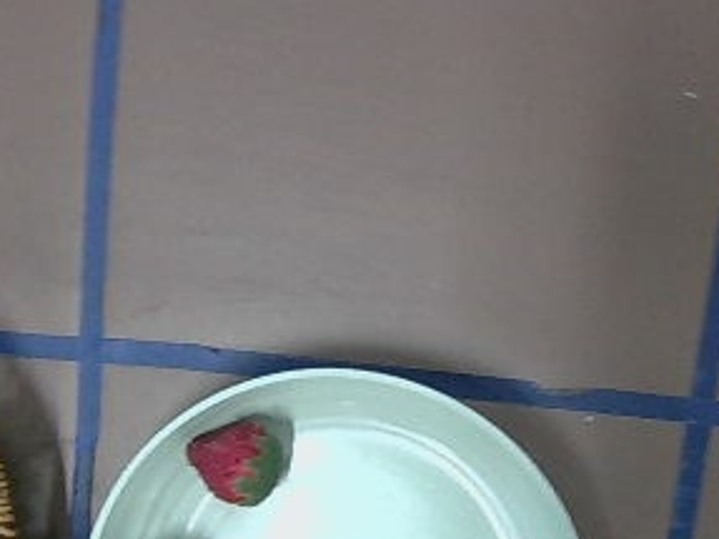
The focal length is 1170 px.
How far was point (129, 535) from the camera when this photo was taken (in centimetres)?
45.1

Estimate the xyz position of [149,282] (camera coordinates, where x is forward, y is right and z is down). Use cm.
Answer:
(46.1, -8.2, 0.5)

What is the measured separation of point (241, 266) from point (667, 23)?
181 millimetres

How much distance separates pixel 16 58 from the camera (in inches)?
18.13

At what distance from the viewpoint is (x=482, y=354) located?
44.4 cm

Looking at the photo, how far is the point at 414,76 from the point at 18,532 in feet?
0.797

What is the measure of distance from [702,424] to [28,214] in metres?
0.272

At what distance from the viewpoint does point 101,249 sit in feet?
1.517

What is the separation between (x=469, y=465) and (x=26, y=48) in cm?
23.1

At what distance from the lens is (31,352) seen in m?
0.470

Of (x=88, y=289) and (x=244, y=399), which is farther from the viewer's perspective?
(x=88, y=289)

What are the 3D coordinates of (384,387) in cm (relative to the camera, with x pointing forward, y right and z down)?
(42.7, 0.9, 4.3)

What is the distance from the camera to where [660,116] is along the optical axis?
0.427 meters

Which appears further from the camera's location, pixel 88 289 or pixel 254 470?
pixel 88 289

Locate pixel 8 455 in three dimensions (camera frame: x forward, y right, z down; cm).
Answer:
(47.5, -14.2, 7.5)

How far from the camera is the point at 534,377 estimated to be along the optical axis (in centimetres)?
44.2

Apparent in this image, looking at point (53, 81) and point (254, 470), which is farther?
point (53, 81)

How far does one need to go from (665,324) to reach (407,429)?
10.4 centimetres

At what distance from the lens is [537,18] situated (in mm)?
431

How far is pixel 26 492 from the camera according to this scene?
1.560 feet

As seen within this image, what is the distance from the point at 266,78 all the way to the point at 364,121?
4.0 centimetres
